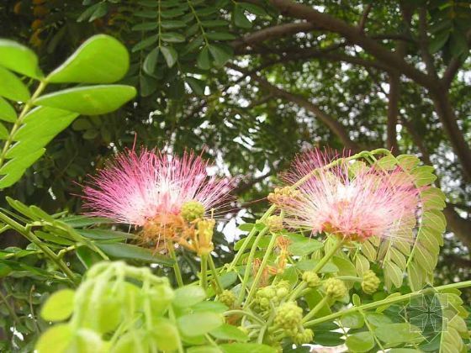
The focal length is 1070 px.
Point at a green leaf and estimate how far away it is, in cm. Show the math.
Pixel: (89, 98)
Edges: (34, 102), (134, 95)
Span in the image = √((134 − 34)² + (102 − 95)²) = 100 px
Actual span ≈ 3.3 cm
Depth = focal length × actual span / span in the image = 1070 × 3.3 / 100 = 35.3 cm
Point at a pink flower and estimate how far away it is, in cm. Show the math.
Pixel: (152, 187)
Edges: (85, 192), (228, 181)
Span in the image = √((228 − 85)² + (192 − 181)²) = 143 px
Actual span ≈ 6.1 cm
Depth = focal length × actual span / span in the image = 1070 × 6.1 / 143 = 45.6 cm
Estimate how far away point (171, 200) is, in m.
0.433
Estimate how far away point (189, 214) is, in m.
0.417
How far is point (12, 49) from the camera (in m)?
0.318
